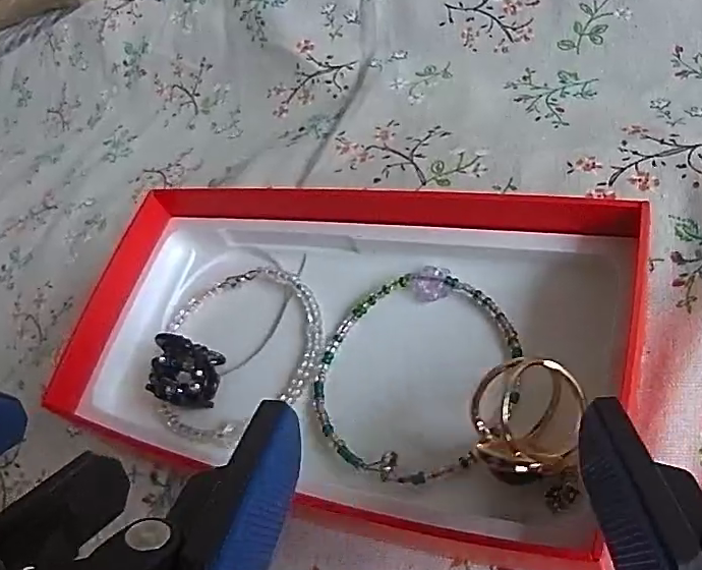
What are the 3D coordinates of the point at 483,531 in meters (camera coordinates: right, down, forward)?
(0.029, 0.058, 0.135)

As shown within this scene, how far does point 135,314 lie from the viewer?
0.725ft

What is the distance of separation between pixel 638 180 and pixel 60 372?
0.719ft

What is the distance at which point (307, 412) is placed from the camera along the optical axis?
17.8cm

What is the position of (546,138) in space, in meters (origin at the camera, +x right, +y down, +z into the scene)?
(0.081, -0.061, 0.249)

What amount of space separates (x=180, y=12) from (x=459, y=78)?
0.239 m

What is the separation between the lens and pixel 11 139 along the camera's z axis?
52.7 centimetres

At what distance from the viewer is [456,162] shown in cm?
25.4

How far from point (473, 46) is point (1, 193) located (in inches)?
14.57

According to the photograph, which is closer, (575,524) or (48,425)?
(575,524)

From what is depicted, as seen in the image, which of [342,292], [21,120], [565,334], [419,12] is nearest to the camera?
[565,334]

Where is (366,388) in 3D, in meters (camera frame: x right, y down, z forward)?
(0.004, 0.029, 0.175)

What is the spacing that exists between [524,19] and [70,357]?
0.275 metres

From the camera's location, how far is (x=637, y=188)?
21.2 cm

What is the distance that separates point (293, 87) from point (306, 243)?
0.614ft

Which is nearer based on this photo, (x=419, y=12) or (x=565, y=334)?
(x=565, y=334)

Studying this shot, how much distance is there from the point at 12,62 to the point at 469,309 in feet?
1.886

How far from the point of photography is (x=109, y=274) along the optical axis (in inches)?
8.52

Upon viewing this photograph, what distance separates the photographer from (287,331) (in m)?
0.198

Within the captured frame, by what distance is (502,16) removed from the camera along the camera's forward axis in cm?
31.5

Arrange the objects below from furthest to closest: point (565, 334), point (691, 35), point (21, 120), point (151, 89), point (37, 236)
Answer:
point (21, 120) > point (151, 89) > point (37, 236) > point (691, 35) > point (565, 334)

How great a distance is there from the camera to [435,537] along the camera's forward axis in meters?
0.125
